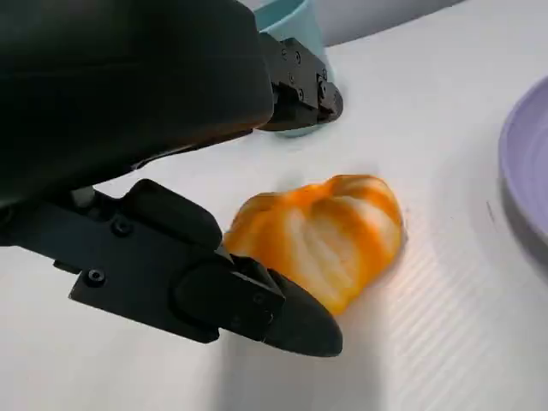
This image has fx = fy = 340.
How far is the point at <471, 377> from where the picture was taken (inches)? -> 5.2in
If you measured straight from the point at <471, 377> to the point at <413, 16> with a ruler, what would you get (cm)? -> 38.4cm
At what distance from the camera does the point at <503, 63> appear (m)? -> 0.250m
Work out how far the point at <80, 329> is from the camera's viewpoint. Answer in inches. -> 10.0in
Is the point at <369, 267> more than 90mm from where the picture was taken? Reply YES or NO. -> YES
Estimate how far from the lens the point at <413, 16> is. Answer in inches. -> 14.9in
